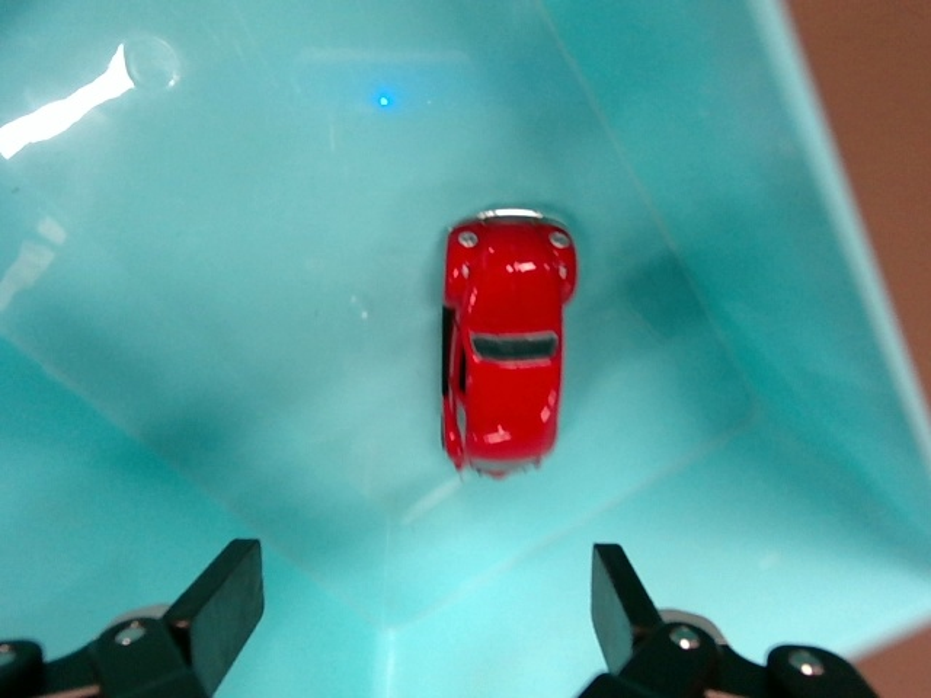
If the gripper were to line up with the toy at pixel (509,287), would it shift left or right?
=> right
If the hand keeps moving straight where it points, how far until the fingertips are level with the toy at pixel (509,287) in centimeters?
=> 5.5
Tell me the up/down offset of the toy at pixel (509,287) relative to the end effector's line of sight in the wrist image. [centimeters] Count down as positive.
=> -7.8
